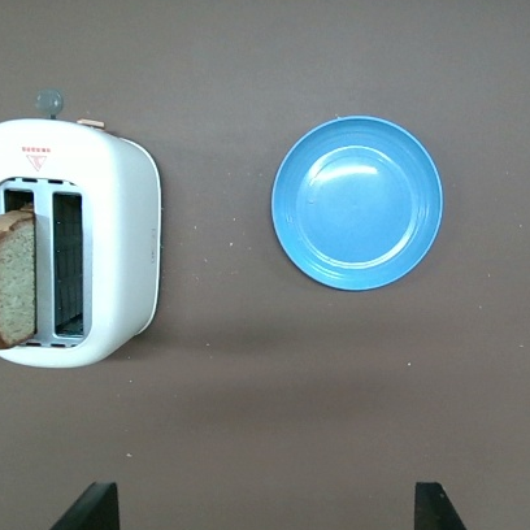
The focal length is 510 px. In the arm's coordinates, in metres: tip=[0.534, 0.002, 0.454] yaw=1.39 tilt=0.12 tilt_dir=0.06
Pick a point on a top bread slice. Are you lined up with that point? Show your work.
Top bread slice: at (0, 252)
Where the gripper would land: (281, 276)
Error right in the picture ≈ -0.211 m
Error up in the picture ≈ 0.058 m
Picture right, in the arm's axes = (cos(yaw), sin(yaw)) = (cos(1.39), sin(1.39)) = (0.180, 0.984)
Picture up, in the arm's axes = (-sin(yaw), cos(yaw)) = (-0.984, 0.180)
Move = error right × picture right + error up × picture up = -0.211 × (0.180, 0.984) + 0.058 × (-0.984, 0.180) = (-0.095, -0.197) m
Target = tip + move = (0.534, 0.002) + (-0.095, -0.197) = (0.439, -0.195) m
Distance to move = √((-0.095)² + (-0.197)²) = 0.219 m
Lined up (within 0.02 m)? 0.219 ≥ 0.02, so no
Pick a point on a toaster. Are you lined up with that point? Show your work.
Toaster: at (90, 181)
Where the gripper would land: (281, 276)
Error right in the picture ≈ -0.161 m
Error up in the picture ≈ 0.112 m
Picture right, in the arm's axes = (cos(yaw), sin(yaw)) = (cos(1.39), sin(1.39)) = (0.180, 0.984)
Picture up, in the arm's axes = (-sin(yaw), cos(yaw)) = (-0.984, 0.180)
Move = error right × picture right + error up × picture up = -0.161 × (0.180, 0.984) + 0.112 × (-0.984, 0.180) = (-0.139, -0.138) m
Target = tip + move = (0.534, 0.002) + (-0.139, -0.138) = (0.395, -0.136) m
Distance to move = √((-0.139)² + (-0.138)²) = 0.196 m
Lined up (within 0.02 m)? 0.196 ≥ 0.02, so no
